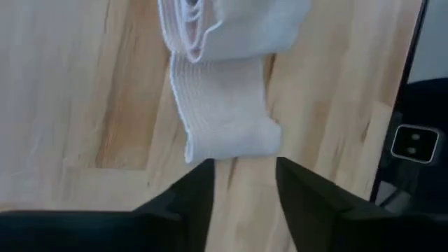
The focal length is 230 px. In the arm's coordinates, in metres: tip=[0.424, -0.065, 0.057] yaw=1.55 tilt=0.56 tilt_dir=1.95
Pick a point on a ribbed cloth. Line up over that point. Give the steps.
Ribbed cloth: at (226, 132)
Spot straight below the gripper: (194, 142)
Error right in the image ≈ 0.026 m
Error up in the image ≈ 0.006 m
Image right, in the arm's axes = (cos(yaw), sin(yaw)) = (cos(1.55), sin(1.55)) = (0.021, 1.000)
Image up, in the arm's axes = (-sin(yaw), cos(yaw)) = (-1.000, 0.021)
Move = error right · image right + error up · image up = 0.026 · (0.021, 1.000) + 0.006 · (-1.000, 0.021) = (-0.005, 0.026) m
Goal = tip + move = (0.424, -0.065) + (-0.005, 0.026) = (0.419, -0.039) m
Distance to move = √((-0.005)² + 0.026²) = 0.026 m
Lined up before moving (within 0.02 m)? 0.026 ≥ 0.02, so no
